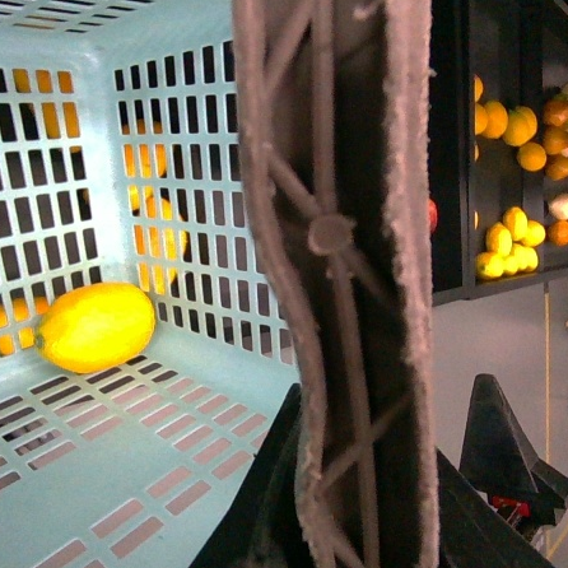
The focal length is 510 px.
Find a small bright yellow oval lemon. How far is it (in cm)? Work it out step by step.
Position in the image: (97, 326)
Edge pixels: (36, 342), (153, 313)
Span in pixels = sqrt((153 - 36)^2 + (342 - 313)^2) = 121 px
Real span: about 7.3 cm
Distance = focal length * real span / span in pixels = 510 * 7.3 / 121 = 30.8 cm
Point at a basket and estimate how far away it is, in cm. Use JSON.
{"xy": [77, 93], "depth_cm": 31.5}
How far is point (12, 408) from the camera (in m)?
0.30
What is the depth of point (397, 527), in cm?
7.0
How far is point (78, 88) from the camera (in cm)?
31.5
